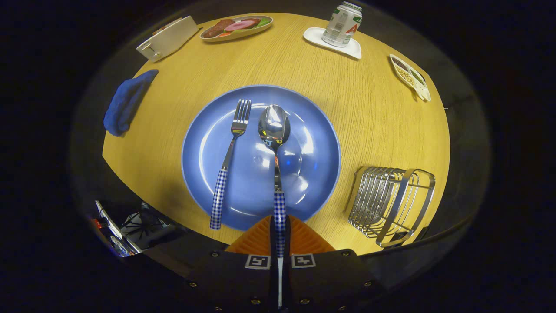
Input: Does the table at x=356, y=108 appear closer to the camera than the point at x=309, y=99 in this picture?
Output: no
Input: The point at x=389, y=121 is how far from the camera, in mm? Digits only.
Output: 196
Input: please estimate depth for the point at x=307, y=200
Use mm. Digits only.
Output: 173
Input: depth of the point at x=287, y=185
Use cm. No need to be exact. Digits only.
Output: 18
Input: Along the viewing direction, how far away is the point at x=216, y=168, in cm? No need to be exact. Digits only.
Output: 18
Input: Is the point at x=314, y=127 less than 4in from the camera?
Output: no
